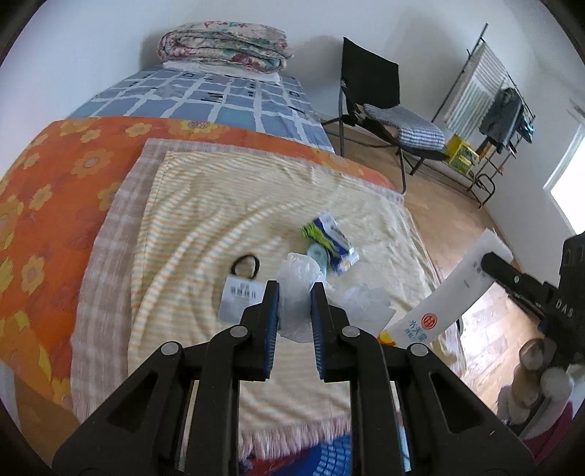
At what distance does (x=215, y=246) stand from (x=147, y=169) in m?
0.207

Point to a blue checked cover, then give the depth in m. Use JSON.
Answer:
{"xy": [205, 99], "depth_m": 0.664}

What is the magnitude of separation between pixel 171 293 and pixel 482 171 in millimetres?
2927

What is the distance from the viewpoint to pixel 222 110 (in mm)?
636

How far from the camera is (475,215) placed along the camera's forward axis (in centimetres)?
181.7

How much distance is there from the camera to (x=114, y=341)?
165 mm

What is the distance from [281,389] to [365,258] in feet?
0.837

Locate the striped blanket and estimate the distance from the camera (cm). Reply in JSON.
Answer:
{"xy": [205, 227], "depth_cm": 29.6}

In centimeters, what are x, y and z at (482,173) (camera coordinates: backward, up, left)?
(-185.7, 66.6, -219.8)

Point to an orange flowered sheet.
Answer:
(44,190)

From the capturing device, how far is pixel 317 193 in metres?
0.441

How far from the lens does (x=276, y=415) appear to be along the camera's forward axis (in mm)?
183

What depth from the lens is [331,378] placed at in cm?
6.2

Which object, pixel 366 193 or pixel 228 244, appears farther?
pixel 366 193

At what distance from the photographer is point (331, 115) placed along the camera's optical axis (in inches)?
65.18

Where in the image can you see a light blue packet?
(317, 256)

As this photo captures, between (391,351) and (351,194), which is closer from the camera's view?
(391,351)

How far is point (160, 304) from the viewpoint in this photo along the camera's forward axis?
213 millimetres

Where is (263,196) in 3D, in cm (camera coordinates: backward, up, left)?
(-38.0, 5.9, 5.0)

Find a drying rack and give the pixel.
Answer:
(490, 103)

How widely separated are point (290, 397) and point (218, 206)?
0.281 meters

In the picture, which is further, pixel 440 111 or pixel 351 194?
pixel 440 111

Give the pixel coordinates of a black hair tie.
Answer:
(246, 264)
